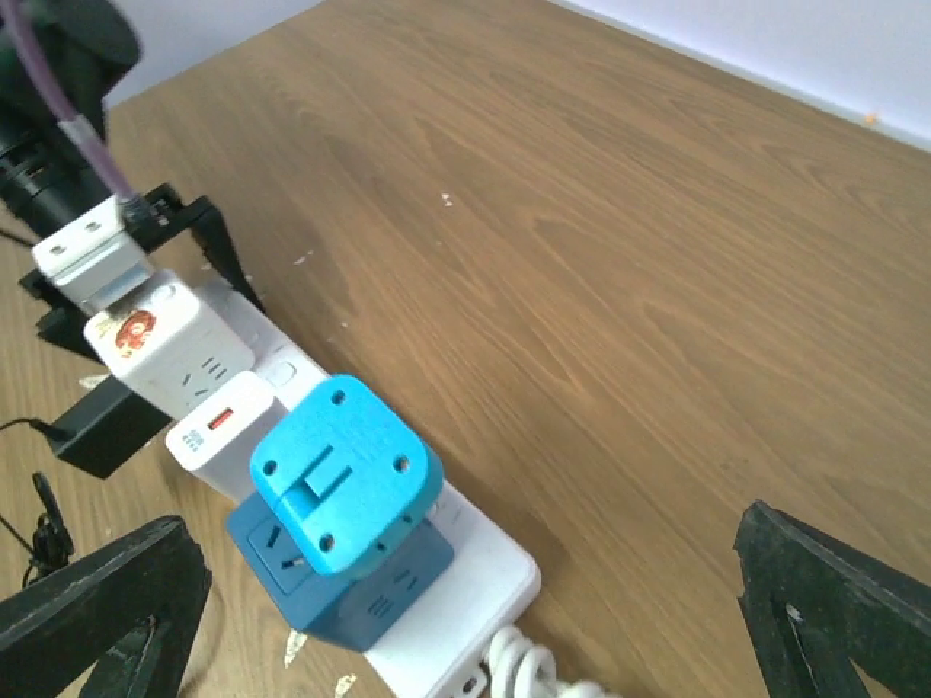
Given the gripper's current pointing direction, how far ahead of the fingertips is the small white charger at (x=214, y=439)? Answer in a sentence.
The approach depth from the fingertips to the small white charger at (x=214, y=439) is about 5.5 inches.

Where along the depth axis is the plug at (x=344, y=473), counting from the camera? Answer in a sentence.
From where the picture was taken, the plug at (x=344, y=473) is about 7.9 inches away.

is it lined up with the plug at (x=344, y=473) within 2 inches or not
(Y/N)
N

